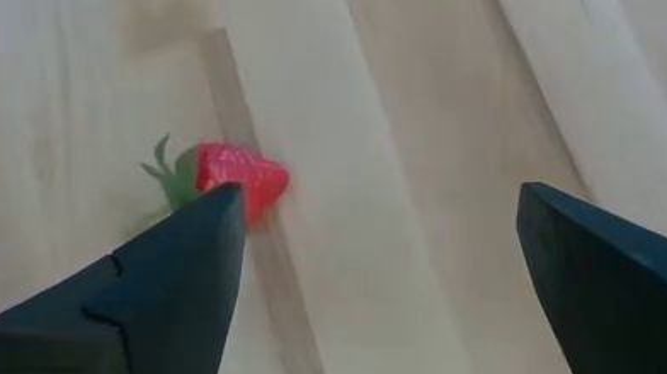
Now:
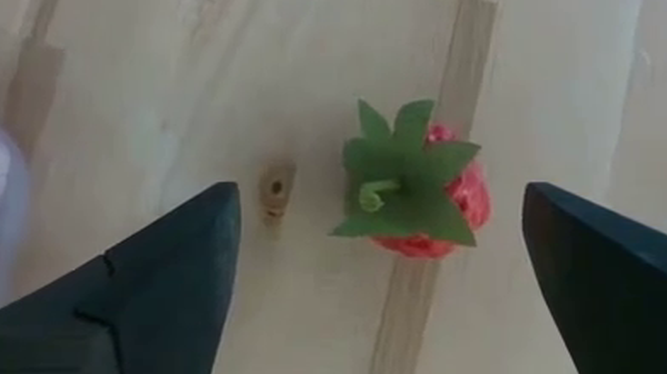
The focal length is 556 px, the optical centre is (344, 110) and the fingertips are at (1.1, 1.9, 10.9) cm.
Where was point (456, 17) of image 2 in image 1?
[202, 55]
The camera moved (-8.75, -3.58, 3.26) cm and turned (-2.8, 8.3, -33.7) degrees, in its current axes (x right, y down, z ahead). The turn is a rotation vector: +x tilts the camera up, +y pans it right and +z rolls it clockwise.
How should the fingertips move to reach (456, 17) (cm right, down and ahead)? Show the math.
Same point in image 1: (202, 55)
Lens distortion: small
With the camera's turn undone = (202, 55) rotated by (2.8, -8.3, 33.7) degrees = (182, -71)
Disparity in x = 182 - 456 = -274 px
Pixels from centre = 182 - 344 = -162 px
Depth = (focal length * move right - pixels from centre * move ahead) / disparity = (556 * (-8.75) - (-162) * 3.26) / (-274) = (-4865 - (-528.12)) / (-274) = -4336.88 / (-274) = 15.8 cm
Right of the camera = (x - centre x) * depth / focal length = (456 - 344) * 15.8 / 556 = 3.2 cm
Down from the camera = (y - centre y) * depth / focal length = (17 - 110) * 15.8 / 556 = -2.6 cm
From the fingertips = (right, down, depth) - fingertips = (3.2, -2.6, 15.8) - (1.1, 1.9, 10.9) = (2.1, -4.5, 4.9) cm
Would the fingertips close on that exact spot? no
